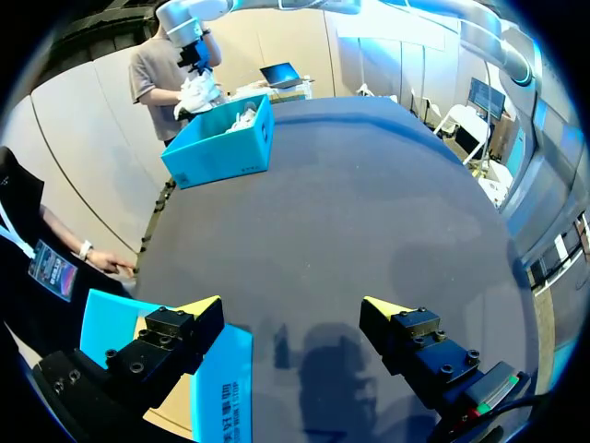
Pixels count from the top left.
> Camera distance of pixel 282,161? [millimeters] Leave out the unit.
542
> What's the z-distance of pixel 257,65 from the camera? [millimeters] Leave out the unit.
1762
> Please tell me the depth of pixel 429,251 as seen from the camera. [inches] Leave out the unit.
11.9
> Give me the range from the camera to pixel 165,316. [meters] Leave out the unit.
0.064
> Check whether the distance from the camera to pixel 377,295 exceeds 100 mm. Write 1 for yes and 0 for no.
1
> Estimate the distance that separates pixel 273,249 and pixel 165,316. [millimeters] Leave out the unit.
302
